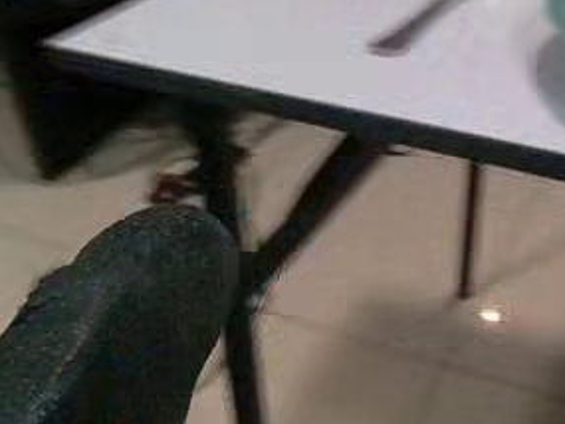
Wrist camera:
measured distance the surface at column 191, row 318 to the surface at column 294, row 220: 25 inches.
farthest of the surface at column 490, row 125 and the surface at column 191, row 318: The surface at column 490, row 125.
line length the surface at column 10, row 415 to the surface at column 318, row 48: 18 inches.
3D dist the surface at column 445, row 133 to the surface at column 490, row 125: 1 inch.
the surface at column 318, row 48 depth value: 20 inches.
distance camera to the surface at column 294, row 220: 28 inches.
